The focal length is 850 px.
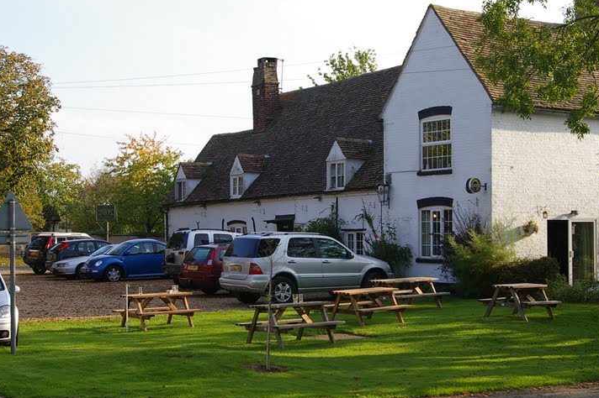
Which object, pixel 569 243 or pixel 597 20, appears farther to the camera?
pixel 569 243

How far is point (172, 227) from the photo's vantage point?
144 ft

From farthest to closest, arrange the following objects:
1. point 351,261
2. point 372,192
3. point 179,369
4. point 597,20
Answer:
point 372,192
point 351,261
point 597,20
point 179,369

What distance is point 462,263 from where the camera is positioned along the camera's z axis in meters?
24.0

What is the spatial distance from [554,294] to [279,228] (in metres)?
13.8

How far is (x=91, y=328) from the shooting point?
1772 centimetres

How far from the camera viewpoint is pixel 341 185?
101ft

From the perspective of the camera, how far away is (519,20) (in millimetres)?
20036

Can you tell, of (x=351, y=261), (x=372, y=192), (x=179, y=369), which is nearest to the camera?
(x=179, y=369)

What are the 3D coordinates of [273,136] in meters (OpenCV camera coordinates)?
(-1.16, -2.85, 38.70)

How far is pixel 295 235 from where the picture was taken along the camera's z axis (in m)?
23.1

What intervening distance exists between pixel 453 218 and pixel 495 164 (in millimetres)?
2195

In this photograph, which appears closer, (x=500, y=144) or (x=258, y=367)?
(x=258, y=367)

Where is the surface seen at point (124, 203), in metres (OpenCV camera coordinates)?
(-12.48, 0.34, 60.98)

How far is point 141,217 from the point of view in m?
61.0

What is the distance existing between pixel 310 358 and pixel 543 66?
9.08 metres

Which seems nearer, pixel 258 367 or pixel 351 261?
pixel 258 367

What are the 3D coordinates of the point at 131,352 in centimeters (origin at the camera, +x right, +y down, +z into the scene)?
(-279, 256, 1416)

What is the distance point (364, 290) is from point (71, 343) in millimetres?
6207

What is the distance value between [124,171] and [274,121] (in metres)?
24.6

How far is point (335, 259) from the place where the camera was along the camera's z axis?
2356 cm

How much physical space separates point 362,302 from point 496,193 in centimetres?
852

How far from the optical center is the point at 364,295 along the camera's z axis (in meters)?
19.5
